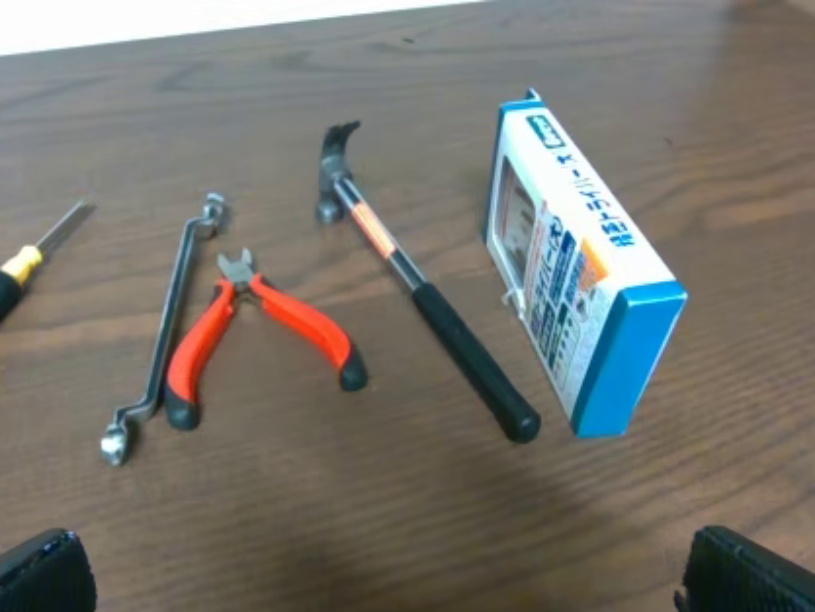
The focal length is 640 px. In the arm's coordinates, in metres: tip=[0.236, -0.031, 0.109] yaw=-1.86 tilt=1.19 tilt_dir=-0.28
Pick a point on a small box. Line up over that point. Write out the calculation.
Small box: pixel (597, 294)
Where the gripper would land: below the picture
Offset right in the picture ≈ 0.075 m
Offset up in the picture ≈ 0.124 m
Picture right, in the arm's axes = (cos(yaw), sin(yaw)) = (cos(-1.86), sin(-1.86)) = (-0.285, -0.958)
Picture up, in the arm's axes = (-sin(yaw), cos(yaw)) = (0.958, -0.285)
Move = offset right * picture right + offset up * picture up = 0.075 * (-0.285, -0.958) + 0.124 * (0.958, -0.285) = (0.097, -0.107) m
Target = tip + move = (0.236, -0.031) + (0.097, -0.107) = (0.333, -0.138) m
Length of the move = sqrt(0.097^2 + (-0.107)^2) = 0.144 m
Lined up before the move (within 0.02 m)? 0.144 >= 0.02, so no
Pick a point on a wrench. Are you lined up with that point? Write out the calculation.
Wrench: pixel (135, 413)
Where the gripper would land: below the picture
Offset right in the picture ≈ -0.101 m
Offset up in the picture ≈ 0.119 m
Picture right, in the arm's axes = (cos(yaw), sin(yaw)) = (cos(-1.86), sin(-1.86)) = (-0.285, -0.958)
Picture up, in the arm's axes = (-sin(yaw), cos(yaw)) = (0.958, -0.285)
Move = offset right * picture right + offset up * picture up = -0.101 * (-0.285, -0.958) + 0.119 * (0.958, -0.285) = (0.143, 0.063) m
Target = tip + move = (0.236, -0.031) + (0.143, 0.063) = (0.379, 0.032) m
Length of the move = sqrt(0.143^2 + 0.063^2) = 0.156 m
Lined up (within 0.02 m)? 0.156 >= 0.02, so no
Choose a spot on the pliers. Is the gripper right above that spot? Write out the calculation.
Pliers: pixel (239, 284)
Where the gripper would land: below the picture
Offset right in the picture ≈ -0.068 m
Offset up in the picture ≈ 0.191 m
Picture right, in the arm's axes = (cos(yaw), sin(yaw)) = (cos(-1.86), sin(-1.86)) = (-0.285, -0.958)
Picture up, in the arm's axes = (-sin(yaw), cos(yaw)) = (0.958, -0.285)
Move = offset right * picture right + offset up * picture up = -0.068 * (-0.285, -0.958) + 0.191 * (0.958, -0.285) = (0.202, 0.011) m
Target = tip + move = (0.236, -0.031) + (0.202, 0.011) = (0.438, -0.020) m
Length of the move = sqrt(0.202^2 + 0.011^2) = 0.202 m
Lined up (within 0.02 m)? 0.202 >= 0.02, so no
